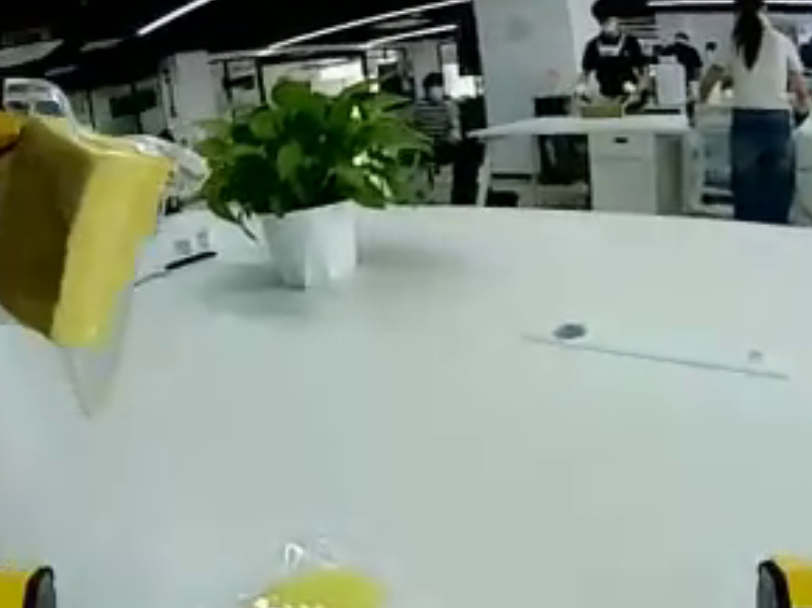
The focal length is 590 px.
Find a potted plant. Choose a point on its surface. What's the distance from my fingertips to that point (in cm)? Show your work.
Where the fingertips would meet: at (456, 555), depth ≈ 12.8 cm
Potted plant: at (306, 186), depth ≈ 85.3 cm
Forward = object depth − fingertip depth = 85.3 − 12.8 = 72.5 cm
Right of the fingertips ≈ -16.1 cm
Down from the fingertips ≈ -24.6 cm
Total distance = √(forward² + right² + down²) = √(72.5² + (-16.1)² + (-24.6)²) = 78.2 cm
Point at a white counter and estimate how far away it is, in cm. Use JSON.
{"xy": [740, 494], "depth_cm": 35.9}
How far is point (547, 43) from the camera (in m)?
5.249
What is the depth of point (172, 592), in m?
0.348
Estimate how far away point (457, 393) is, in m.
0.564
